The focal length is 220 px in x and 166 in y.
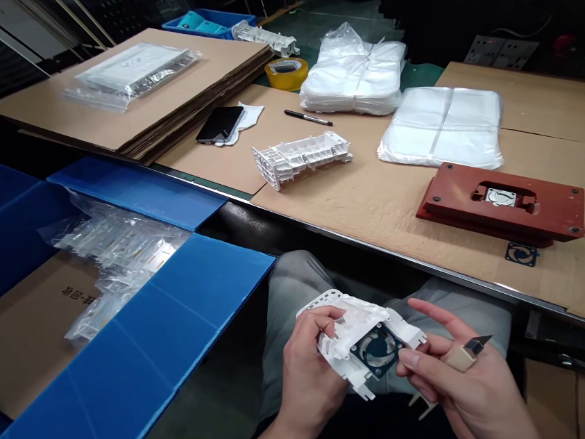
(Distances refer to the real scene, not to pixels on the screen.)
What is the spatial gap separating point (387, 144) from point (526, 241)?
337 mm

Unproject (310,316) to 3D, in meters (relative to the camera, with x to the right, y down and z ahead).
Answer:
(0.019, 0.135, 0.227)

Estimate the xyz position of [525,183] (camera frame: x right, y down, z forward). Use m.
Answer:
(0.352, -0.074, 0.280)

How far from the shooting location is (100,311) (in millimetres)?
558

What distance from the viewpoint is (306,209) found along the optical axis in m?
0.412

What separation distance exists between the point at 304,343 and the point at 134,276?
521mm

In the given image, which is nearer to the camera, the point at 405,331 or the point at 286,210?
the point at 405,331

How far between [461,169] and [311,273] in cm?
41.3

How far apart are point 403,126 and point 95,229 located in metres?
0.835

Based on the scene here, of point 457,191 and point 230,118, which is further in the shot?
point 230,118

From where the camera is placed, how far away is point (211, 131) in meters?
0.563

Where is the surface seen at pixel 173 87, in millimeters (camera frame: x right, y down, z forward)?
(-262, -397, 604)

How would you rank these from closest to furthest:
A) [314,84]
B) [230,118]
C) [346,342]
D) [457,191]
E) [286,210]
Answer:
[346,342]
[457,191]
[286,210]
[314,84]
[230,118]

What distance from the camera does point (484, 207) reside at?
0.276 m

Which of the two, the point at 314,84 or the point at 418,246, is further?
the point at 314,84

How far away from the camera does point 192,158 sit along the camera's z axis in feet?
1.819

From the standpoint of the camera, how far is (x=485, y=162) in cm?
36.5

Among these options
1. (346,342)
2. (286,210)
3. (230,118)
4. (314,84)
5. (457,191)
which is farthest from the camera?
(230,118)

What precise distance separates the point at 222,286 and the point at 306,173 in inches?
11.99

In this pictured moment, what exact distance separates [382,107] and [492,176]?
32.7cm

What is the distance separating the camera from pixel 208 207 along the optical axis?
20.52 inches

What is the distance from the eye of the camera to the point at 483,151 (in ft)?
1.248

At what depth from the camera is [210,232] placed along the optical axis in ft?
4.135
